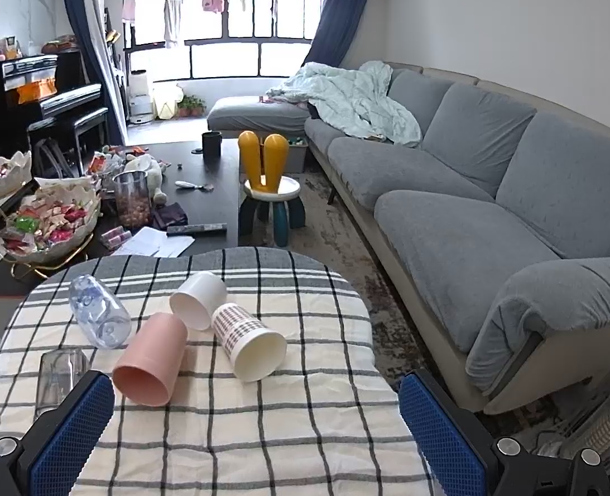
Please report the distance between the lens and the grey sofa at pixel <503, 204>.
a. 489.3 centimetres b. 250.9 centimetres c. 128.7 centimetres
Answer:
c
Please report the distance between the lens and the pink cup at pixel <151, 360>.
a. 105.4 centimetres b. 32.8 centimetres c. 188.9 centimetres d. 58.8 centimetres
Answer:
b
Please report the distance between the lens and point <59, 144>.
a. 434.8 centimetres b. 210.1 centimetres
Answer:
b
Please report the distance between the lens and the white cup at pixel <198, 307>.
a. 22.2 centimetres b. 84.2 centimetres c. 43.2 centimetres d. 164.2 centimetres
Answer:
c
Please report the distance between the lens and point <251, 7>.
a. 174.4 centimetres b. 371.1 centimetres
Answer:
b
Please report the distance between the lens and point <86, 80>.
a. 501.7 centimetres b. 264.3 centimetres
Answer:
b
